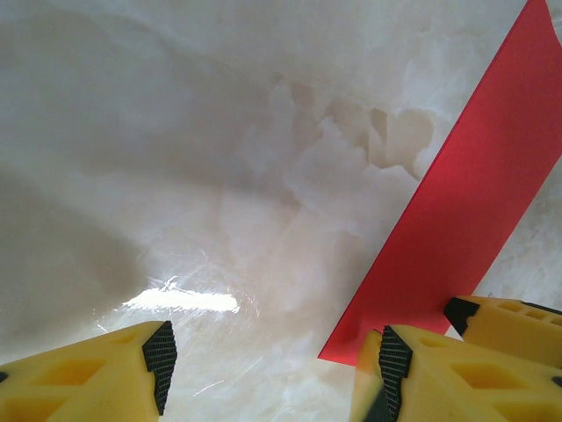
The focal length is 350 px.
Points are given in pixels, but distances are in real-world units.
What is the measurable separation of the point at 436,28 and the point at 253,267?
114 millimetres

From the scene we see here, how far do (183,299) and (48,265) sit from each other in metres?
0.040

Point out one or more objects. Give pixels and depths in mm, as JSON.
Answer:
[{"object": "sheet", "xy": [464, 202], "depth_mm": 180}]

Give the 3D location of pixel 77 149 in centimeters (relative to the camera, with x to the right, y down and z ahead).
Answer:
(-4.8, -1.6, 8.4)

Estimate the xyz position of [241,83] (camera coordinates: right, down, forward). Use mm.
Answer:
(-10, -38, 99)

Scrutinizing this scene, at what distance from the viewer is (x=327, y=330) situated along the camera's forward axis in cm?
15.6

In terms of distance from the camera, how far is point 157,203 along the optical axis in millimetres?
98

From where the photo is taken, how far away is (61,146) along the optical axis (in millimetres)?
82

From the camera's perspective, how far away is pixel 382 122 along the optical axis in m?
0.132

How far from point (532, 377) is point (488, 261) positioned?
17.6cm

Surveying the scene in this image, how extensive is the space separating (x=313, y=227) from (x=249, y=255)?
0.027 metres

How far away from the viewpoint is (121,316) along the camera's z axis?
0.340 ft

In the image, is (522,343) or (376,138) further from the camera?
(522,343)

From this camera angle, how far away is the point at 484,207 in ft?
0.632

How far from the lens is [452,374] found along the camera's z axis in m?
0.065

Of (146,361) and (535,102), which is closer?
(146,361)

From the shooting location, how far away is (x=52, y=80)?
77 millimetres

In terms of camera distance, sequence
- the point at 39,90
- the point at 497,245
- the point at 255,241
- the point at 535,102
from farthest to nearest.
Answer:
1. the point at 497,245
2. the point at 535,102
3. the point at 255,241
4. the point at 39,90
